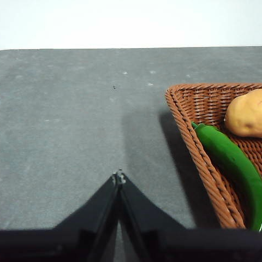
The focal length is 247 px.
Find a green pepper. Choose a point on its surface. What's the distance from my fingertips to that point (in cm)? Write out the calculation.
Where the fingertips would meet: at (118, 181), depth ~ 13.3 cm
Green pepper: at (234, 170), depth ~ 25.8 cm
Forward = object depth - fingertip depth = 25.8 - 13.3 = 12.5 cm
Right of the fingertips ~ 12.0 cm
Down from the fingertips ~ 1.3 cm
Total distance = sqrt(forward**2 + right**2 + down**2) = sqrt(12.5**2 + 12.0**2 + 1.3**2) = 17.4 cm
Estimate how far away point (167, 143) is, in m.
0.349
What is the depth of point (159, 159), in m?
0.320
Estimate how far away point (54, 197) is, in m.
0.268
